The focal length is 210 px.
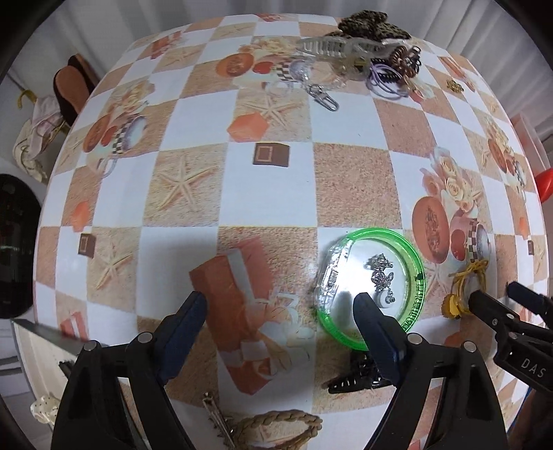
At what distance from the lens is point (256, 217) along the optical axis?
13.7 centimetres

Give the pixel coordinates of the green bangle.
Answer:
[414,263]

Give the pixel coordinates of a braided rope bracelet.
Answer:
(276, 423)

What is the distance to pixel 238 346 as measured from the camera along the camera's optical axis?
0.12 metres

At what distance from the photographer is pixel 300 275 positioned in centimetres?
13.0

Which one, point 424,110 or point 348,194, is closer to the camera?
point 348,194

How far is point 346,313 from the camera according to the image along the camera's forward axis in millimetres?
124

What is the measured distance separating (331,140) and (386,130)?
0.184 ft

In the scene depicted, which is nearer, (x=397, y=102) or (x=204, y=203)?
(x=204, y=203)

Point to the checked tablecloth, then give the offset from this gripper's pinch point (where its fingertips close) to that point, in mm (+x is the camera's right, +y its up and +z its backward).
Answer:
[349,183], offset (50, 72, -11)

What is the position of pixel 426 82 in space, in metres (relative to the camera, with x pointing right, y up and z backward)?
(0.194, 0.202, -0.173)

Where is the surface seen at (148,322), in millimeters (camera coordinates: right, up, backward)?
(-93, -61, -122)

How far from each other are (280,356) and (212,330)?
4.6cm

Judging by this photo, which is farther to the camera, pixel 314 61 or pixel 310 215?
pixel 314 61

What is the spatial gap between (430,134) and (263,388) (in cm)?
25.9

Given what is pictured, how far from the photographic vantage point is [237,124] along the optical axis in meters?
0.15

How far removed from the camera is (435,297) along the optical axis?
0.407ft

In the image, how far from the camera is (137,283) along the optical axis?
0.13 m

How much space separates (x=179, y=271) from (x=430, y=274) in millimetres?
178

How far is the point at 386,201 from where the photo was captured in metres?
0.14

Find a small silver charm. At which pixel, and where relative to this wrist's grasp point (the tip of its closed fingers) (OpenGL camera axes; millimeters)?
(382, 274), offset (69, 10, 2)
